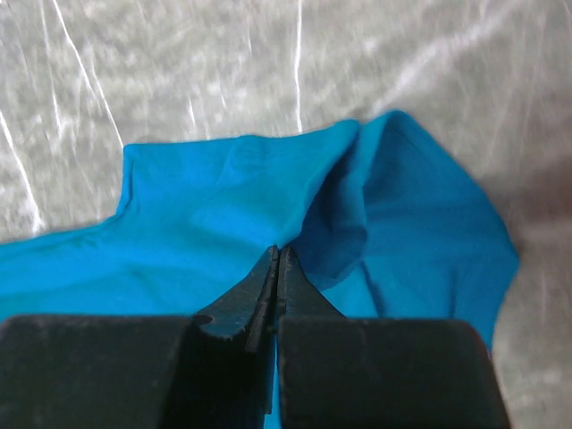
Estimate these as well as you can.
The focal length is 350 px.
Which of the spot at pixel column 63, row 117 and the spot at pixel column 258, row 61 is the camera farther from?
The spot at pixel column 63, row 117

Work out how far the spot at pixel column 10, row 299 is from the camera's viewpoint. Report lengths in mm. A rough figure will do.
312 mm

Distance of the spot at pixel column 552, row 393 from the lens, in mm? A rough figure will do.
195 mm

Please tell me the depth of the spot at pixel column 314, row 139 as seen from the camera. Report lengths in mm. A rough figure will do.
207 mm

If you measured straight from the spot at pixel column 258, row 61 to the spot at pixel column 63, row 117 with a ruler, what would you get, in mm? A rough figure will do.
167 mm

